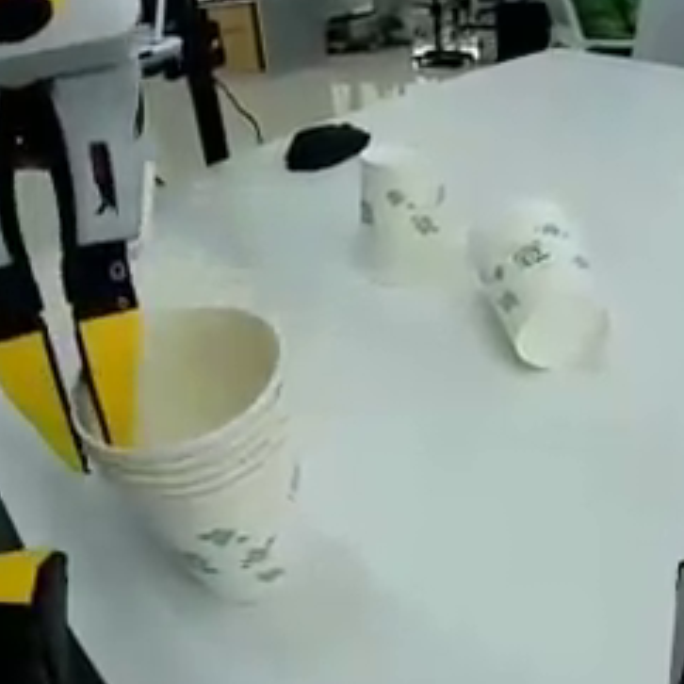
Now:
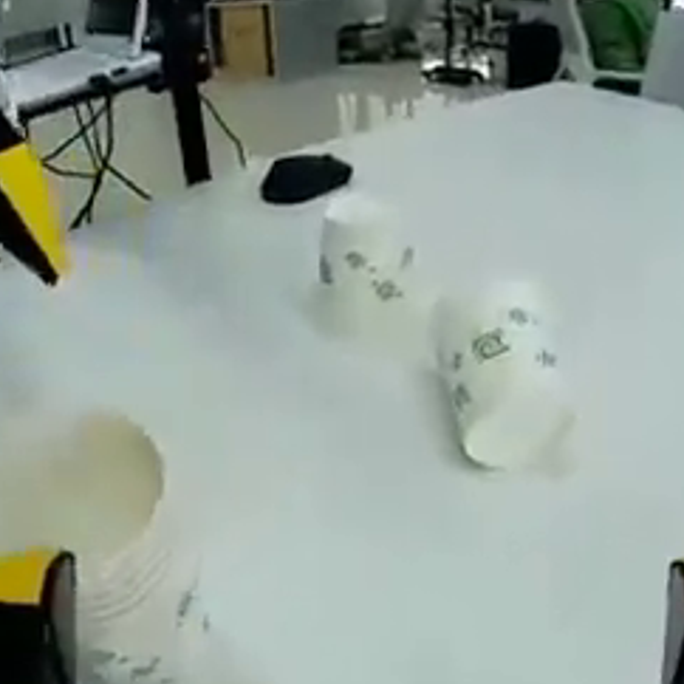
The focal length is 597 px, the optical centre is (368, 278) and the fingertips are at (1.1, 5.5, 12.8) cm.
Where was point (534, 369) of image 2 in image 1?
[571, 273]
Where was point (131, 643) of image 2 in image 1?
[250, 515]
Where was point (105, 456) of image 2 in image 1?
[212, 333]
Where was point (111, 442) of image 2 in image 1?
[217, 321]
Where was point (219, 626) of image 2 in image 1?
[307, 513]
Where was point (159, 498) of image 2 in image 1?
[276, 367]
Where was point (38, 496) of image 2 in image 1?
[154, 372]
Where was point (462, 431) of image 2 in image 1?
[511, 333]
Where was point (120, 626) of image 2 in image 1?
[239, 493]
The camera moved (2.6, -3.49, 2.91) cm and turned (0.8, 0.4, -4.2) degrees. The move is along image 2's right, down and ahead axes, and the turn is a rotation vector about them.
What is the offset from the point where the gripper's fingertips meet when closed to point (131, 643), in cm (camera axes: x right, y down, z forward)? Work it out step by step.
Same point in image 1: (250, 515)
Lens distortion: too large to triangulate
Estimated depth ≈ 15.2 cm
Right of the camera ≈ -7.5 cm
Down from the camera ≈ 11.5 cm
Offset = (right, down, depth) - fingertips = (-7.5, 11.5, 15.2) - (1.1, 5.5, 12.8) = (-8.6, 6.0, 2.4) cm
Between the fingers? no
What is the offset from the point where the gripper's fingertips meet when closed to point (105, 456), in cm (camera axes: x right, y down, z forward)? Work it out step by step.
Same point in image 1: (212, 333)
Lens distortion: too large to triangulate
Estimated depth ≈ 17.6 cm
Right of the camera ≈ -8.6 cm
Down from the camera ≈ 5.8 cm
Offset = (right, down, depth) - fingertips = (-8.6, 5.8, 17.6) - (1.1, 5.5, 12.8) = (-9.7, 0.3, 4.8) cm
Between the fingers? no
